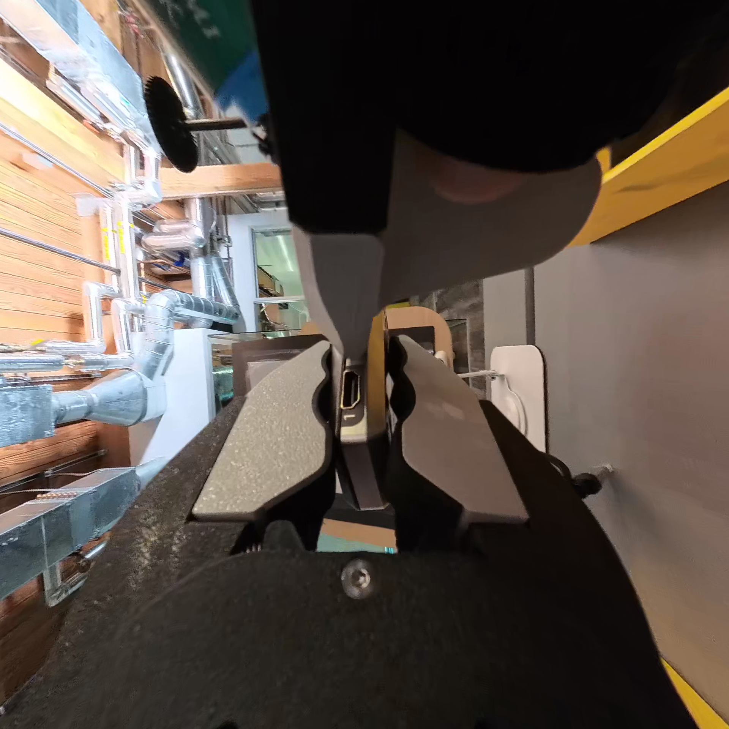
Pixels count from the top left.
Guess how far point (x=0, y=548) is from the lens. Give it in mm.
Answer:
1463 mm.
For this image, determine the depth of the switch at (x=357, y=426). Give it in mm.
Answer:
85 mm.
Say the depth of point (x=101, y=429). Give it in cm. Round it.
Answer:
282 cm.
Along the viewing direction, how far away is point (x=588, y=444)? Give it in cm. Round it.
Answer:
33 cm.
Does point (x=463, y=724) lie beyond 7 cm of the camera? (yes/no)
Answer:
No.
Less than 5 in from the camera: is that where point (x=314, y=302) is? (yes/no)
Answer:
Yes.
